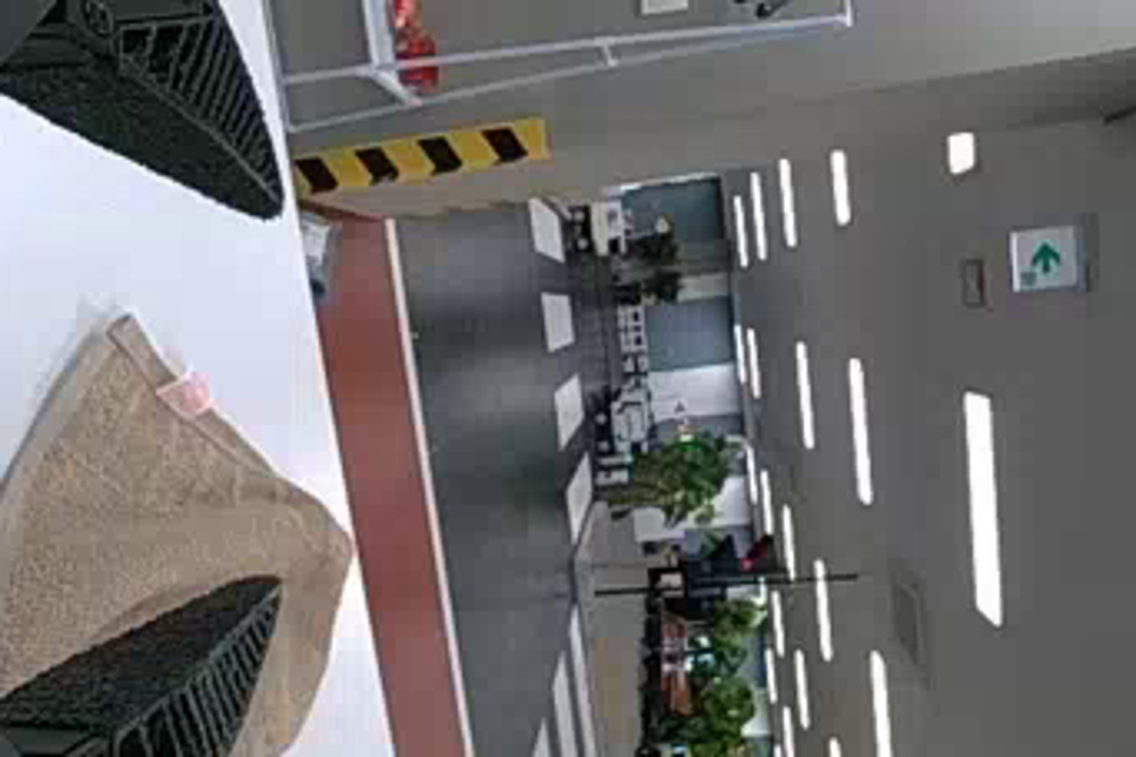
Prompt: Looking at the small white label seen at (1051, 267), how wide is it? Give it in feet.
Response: 0.8 feet

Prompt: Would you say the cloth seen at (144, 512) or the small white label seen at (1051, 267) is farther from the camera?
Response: The small white label

